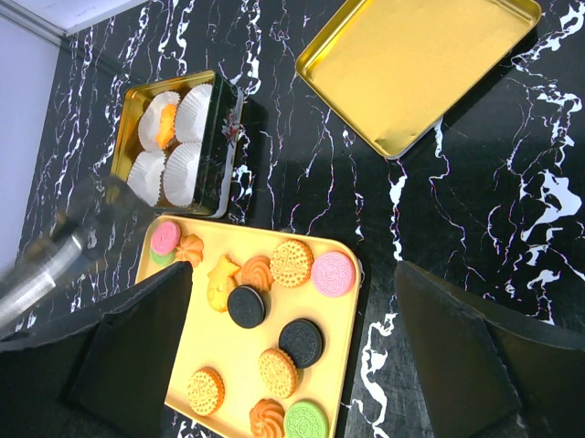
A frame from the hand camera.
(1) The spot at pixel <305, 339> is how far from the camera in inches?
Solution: 13.4
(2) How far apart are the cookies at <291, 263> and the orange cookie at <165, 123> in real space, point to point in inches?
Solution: 10.9
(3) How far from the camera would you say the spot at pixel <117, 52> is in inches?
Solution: 24.6
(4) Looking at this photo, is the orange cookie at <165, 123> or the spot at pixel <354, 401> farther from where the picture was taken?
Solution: orange cookie at <165, 123>
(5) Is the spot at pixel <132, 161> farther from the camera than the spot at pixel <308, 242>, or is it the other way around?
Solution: spot at pixel <132, 161>
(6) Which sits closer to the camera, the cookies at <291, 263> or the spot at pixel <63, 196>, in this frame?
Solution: cookies at <291, 263>
